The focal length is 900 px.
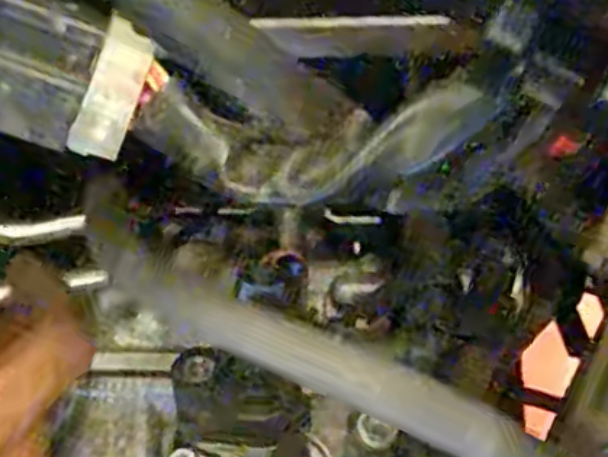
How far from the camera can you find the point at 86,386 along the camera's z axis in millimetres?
301

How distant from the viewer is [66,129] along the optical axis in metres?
0.157

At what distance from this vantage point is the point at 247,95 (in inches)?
6.41

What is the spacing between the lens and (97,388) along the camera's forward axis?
0.988 ft

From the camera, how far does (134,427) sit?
0.300 m

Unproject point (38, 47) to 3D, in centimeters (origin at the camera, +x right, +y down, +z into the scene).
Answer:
(-4.4, -3.0, 15.1)

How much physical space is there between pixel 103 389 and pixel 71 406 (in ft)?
0.040

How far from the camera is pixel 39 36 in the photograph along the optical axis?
15.0 cm

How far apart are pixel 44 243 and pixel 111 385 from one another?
0.177ft

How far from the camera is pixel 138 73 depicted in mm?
157

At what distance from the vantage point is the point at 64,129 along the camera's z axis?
0.516 feet

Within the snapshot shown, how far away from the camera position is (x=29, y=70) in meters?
0.152

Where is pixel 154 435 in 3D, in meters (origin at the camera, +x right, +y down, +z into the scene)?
(-0.049, 0.069, 0.299)

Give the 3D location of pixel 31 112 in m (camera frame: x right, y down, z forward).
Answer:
(-0.046, -0.020, 0.155)
